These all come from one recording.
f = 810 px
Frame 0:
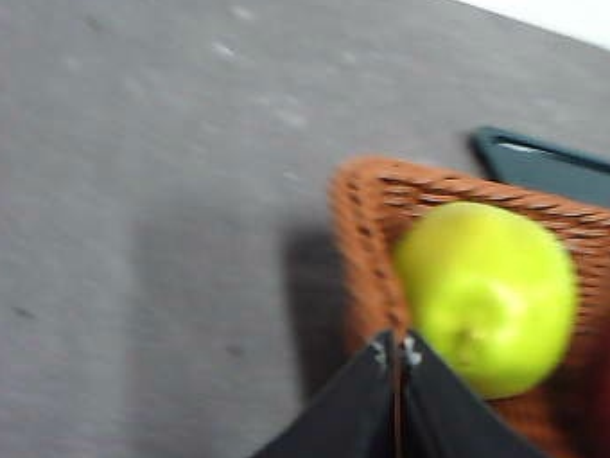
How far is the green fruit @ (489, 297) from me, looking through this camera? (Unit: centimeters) 25.9
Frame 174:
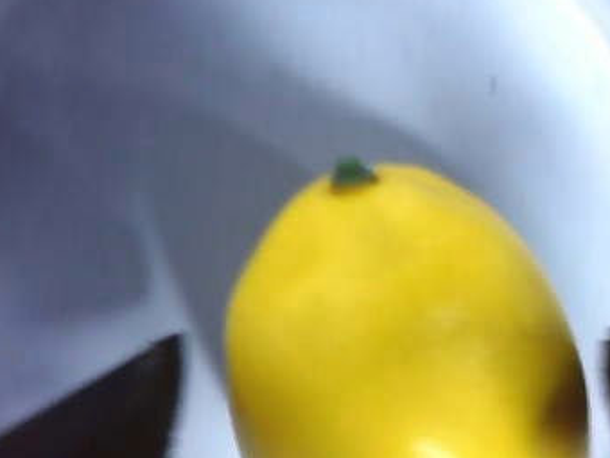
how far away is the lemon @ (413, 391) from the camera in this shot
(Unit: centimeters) 11.3
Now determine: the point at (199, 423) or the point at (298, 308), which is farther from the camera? point at (199, 423)
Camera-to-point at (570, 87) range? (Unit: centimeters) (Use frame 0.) 70.1
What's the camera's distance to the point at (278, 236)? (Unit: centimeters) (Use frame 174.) 13.6
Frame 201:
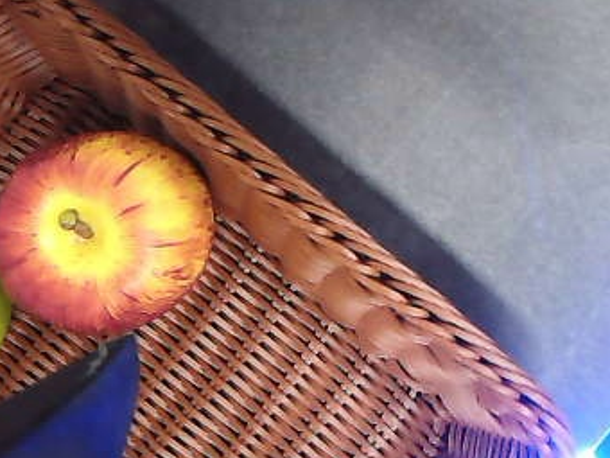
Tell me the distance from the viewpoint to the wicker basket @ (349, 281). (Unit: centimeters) 30.2
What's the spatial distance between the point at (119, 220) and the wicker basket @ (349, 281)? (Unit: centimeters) 8.3
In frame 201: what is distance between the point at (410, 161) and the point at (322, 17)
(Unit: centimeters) 7.2
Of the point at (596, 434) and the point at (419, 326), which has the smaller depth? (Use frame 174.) point at (419, 326)
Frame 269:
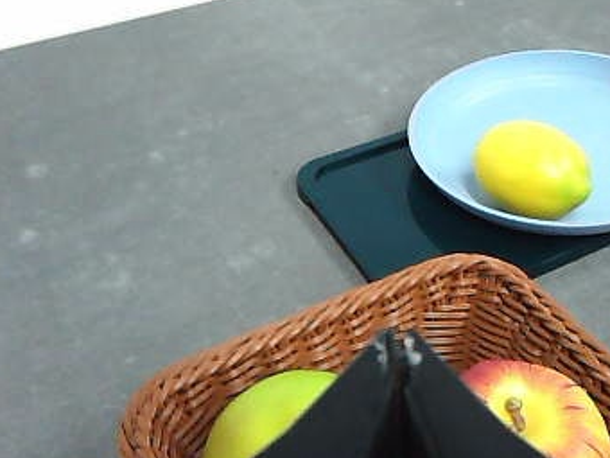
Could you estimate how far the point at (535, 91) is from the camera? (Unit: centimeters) 61.0
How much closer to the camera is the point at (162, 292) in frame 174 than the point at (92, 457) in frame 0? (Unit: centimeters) 5.5
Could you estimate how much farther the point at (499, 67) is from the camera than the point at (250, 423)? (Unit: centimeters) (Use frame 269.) 29.9
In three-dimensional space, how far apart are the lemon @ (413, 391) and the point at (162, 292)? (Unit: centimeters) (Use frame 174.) 10.0
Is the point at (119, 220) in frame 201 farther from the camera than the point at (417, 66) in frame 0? no
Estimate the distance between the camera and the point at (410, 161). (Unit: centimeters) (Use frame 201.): 34.2
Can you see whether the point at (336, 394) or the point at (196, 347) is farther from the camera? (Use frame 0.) point at (196, 347)
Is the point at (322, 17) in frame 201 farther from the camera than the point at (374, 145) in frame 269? no
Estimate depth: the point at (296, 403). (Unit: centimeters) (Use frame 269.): 31.8
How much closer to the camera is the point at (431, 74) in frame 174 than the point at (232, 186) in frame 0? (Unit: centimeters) 18.6
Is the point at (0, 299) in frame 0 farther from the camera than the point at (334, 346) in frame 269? no
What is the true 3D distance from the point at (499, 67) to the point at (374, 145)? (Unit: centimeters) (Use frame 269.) 12.6
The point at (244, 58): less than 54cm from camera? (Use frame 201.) yes
